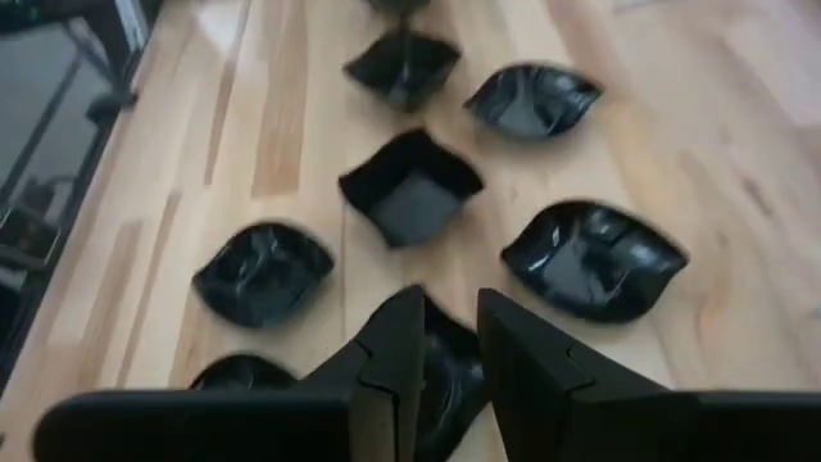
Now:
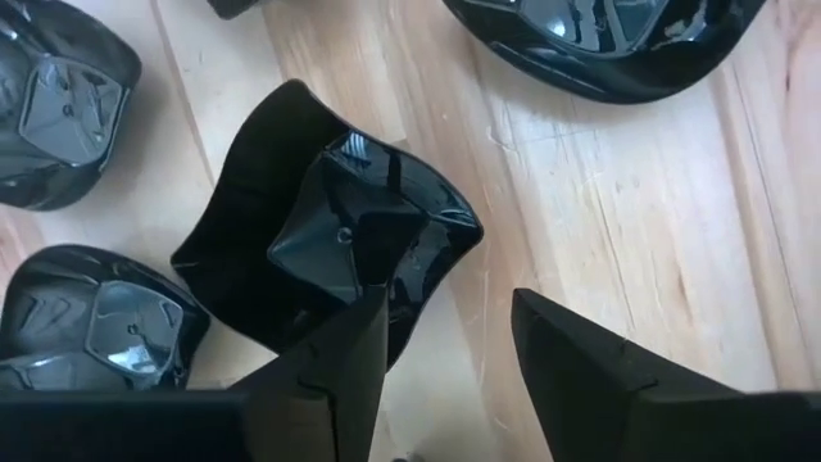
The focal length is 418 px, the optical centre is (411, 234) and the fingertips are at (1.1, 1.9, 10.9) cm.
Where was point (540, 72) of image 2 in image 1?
[552, 302]
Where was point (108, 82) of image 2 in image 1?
[308, 274]
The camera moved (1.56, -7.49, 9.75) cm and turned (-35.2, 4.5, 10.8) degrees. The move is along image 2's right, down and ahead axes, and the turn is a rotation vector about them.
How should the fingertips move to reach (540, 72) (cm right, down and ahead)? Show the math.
Same point in image 1: (552, 302)
Lens distortion: small
Corrected for the turn = (552, 302) rotated by (35.2, -4.5, -10.8) degrees = (514, 5)
Parallax in y = 5 − 72 = -67 px
Pixels from centre = 5 − 234 = -229 px
Depth = (focal length × move down − pixels from centre × move ahead) ÷ parallax = (418 × (-7.49) − (-229) × 9.75) ÷ (-67) = (-3130.82 − (-2232.75)) ÷ (-67) = -898.07 ÷ (-67) = 13.4 cm
Right of the camera = (x − centre x) × depth ÷ focal length = (540 − 411) × 13.4 ÷ 418 = 4.1 cm
Down from the camera = (y − centre y) × depth ÷ focal length = (72 − 234) × 13.4 ÷ 418 = -5.2 cm
Offset = (right, down, depth) − fingertips = (4.1, -5.2, 13.4) − (1.1, 1.9, 10.9) = (3.0, -7.1, 2.5) cm
Would closing now pinch that exact spot? no
